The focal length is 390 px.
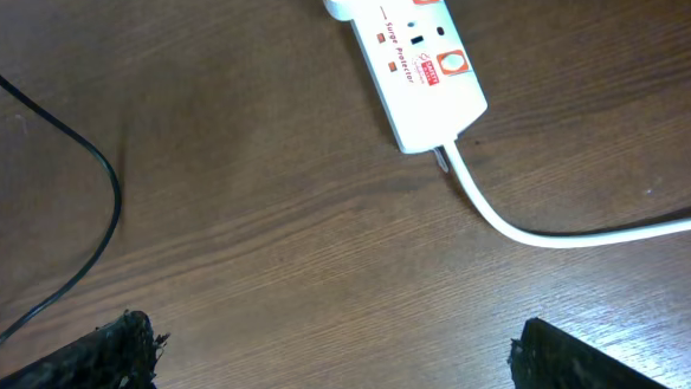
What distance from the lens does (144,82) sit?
0.999 ft

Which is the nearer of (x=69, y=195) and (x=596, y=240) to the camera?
(x=596, y=240)

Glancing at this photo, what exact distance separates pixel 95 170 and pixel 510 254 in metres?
0.33

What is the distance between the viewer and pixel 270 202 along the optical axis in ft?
0.95

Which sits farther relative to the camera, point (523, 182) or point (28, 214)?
point (28, 214)

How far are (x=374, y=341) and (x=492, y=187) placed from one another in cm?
14.2

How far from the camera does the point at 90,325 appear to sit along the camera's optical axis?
292 millimetres

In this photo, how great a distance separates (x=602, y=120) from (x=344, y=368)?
0.858 ft

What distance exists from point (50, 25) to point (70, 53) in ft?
0.10

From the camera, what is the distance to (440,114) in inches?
10.29

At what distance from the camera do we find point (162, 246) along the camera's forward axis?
0.29 m

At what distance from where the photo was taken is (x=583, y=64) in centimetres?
28.5

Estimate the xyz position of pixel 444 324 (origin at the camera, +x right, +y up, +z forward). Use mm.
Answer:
(71, -94, 278)

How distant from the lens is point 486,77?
0.943 feet

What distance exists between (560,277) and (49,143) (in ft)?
1.34

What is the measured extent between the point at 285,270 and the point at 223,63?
170mm

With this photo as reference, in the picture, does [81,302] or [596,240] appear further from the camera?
[81,302]

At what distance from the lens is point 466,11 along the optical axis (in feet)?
0.96

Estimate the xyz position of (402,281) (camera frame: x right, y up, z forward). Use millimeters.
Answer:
(42, -64, 282)

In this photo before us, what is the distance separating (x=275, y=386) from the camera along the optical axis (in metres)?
0.28

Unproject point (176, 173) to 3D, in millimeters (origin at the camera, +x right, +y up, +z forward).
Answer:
(-132, 17, 297)
